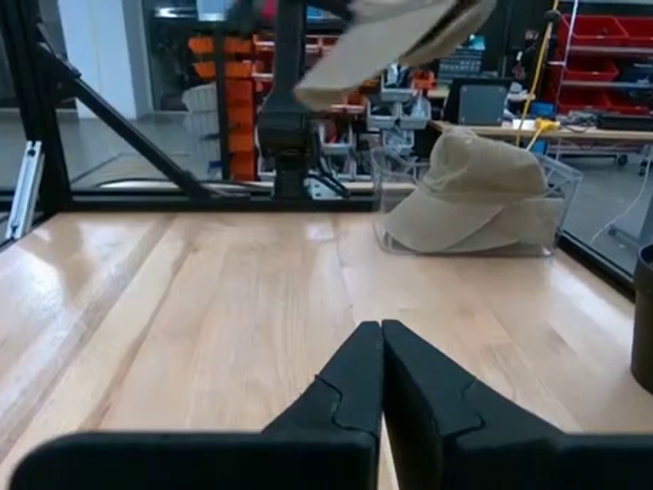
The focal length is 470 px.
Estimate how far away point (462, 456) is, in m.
0.056
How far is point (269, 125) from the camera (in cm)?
67.6
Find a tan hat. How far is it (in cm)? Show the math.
Position in the image: (477, 209)
Edges: (421, 182), (555, 231)
Apparent size = √((555 - 421)² + (231 - 182)²) = 143 px
Actual size ≈ 18.3 cm
Distance from the camera = focal length × actual size / apparent size = 470 × 18.3 / 143 = 60.1 cm
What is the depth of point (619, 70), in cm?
353.1
